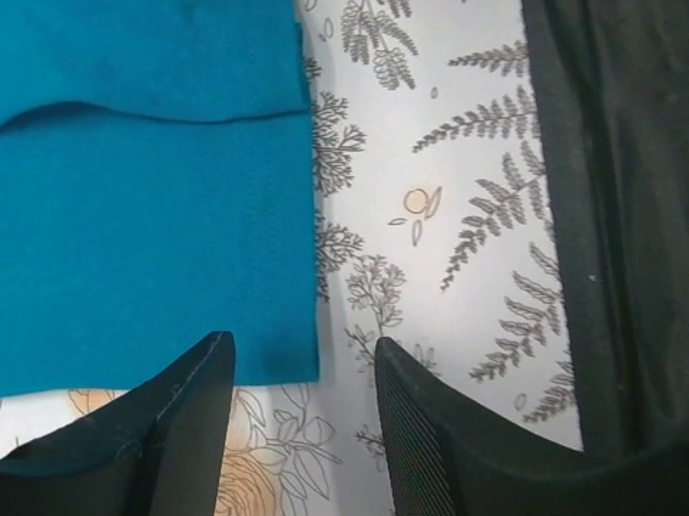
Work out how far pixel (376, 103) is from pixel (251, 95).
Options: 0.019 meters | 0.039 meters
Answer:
0.039 meters
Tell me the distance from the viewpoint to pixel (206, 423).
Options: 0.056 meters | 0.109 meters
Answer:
0.109 meters
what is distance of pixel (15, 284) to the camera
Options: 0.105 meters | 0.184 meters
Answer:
0.184 meters
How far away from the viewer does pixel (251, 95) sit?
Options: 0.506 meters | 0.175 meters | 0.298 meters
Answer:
0.175 meters
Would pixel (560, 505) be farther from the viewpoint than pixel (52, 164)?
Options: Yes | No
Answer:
No
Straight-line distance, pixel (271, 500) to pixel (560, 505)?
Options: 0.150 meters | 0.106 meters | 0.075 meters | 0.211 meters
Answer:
0.150 meters
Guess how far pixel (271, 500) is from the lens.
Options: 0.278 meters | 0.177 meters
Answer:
0.177 meters
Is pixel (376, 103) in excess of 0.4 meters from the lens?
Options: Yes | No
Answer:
No
